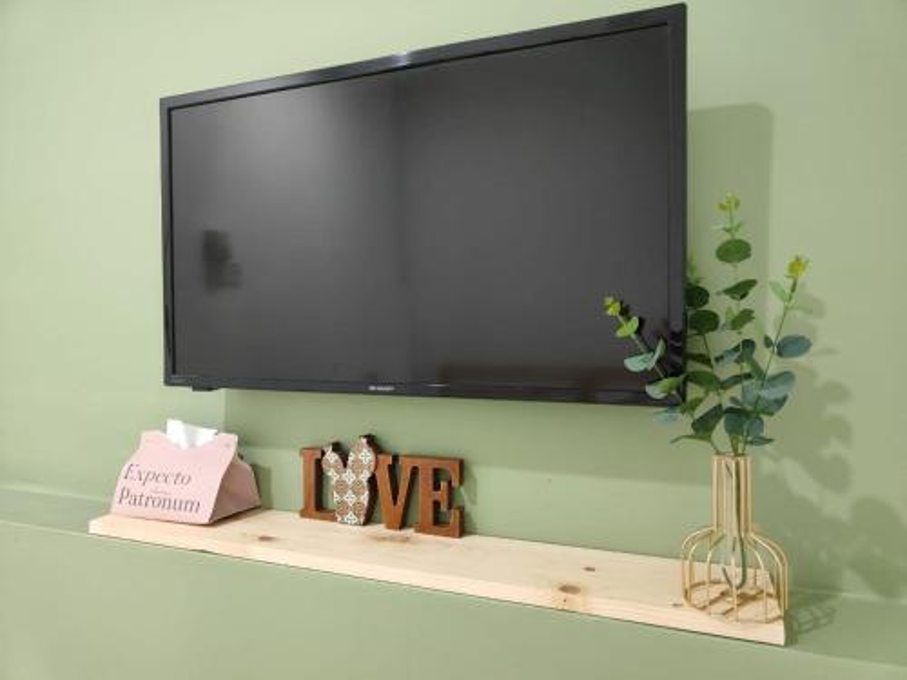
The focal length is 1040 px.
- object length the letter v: 0.1 metres
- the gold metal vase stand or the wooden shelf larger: the wooden shelf
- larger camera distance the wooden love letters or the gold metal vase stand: the wooden love letters
